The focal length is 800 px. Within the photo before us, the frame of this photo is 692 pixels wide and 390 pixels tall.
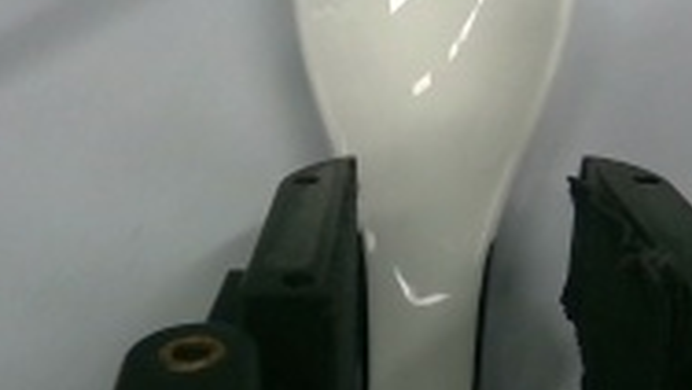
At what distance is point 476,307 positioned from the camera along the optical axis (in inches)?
4.33

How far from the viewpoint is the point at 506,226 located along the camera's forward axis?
10.6 centimetres

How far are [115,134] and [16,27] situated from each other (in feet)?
0.10

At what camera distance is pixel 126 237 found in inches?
4.96

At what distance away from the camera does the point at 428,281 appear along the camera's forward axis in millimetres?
104

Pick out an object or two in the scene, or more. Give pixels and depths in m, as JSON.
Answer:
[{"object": "white ceramic spoon", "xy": [436, 34], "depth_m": 0.112}]

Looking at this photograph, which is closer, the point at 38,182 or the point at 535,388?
the point at 535,388

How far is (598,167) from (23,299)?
0.09 metres

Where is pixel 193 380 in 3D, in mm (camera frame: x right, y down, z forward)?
(-12, 15, 65)

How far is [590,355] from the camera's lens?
90mm

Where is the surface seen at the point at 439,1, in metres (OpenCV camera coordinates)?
(0.013, -0.027, 0.112)

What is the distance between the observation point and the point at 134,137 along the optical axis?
133 millimetres

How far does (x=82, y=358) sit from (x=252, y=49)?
56mm

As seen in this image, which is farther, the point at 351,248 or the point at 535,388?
the point at 535,388

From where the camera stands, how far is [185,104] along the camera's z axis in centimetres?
13.4

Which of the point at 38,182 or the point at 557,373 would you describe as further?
the point at 38,182

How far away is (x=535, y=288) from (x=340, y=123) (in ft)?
0.12

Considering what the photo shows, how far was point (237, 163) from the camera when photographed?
0.423 feet
